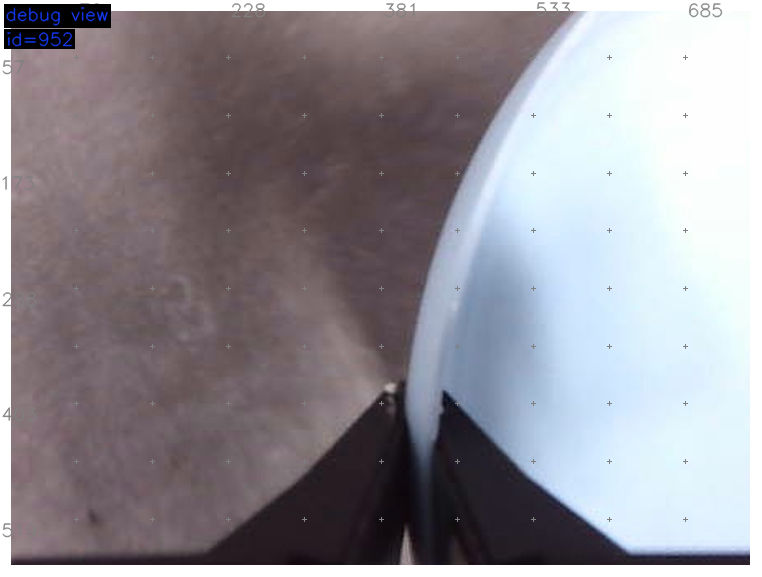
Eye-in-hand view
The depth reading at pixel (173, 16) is 0.276 metres.
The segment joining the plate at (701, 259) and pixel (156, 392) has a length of 0.174 metres.
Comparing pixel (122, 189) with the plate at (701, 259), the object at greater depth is pixel (122, 189).
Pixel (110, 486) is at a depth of 0.249 metres.
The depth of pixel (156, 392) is 0.253 metres.
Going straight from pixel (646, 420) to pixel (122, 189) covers 0.189 metres.
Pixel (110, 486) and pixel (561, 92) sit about 0.189 metres from each other.
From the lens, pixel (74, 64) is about 0.273 metres away.
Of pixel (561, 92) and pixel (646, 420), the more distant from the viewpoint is pixel (646, 420).
